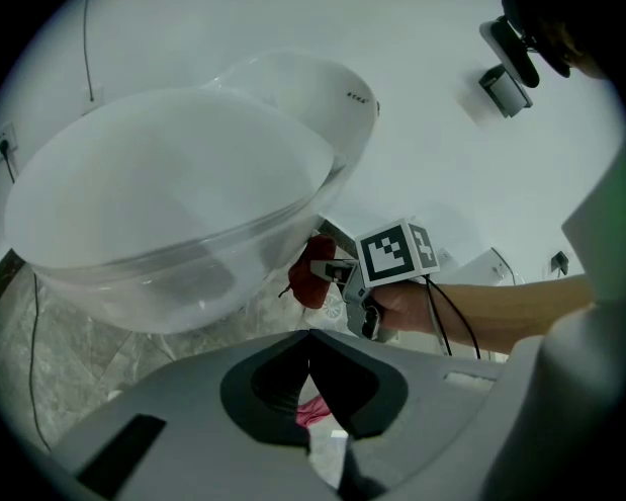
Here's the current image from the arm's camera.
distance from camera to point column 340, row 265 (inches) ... 8.5
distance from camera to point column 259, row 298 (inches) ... 19.1
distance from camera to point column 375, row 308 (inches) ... 7.2
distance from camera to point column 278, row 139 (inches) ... 6.9
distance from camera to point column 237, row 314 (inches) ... 16.6
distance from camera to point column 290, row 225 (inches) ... 6.3
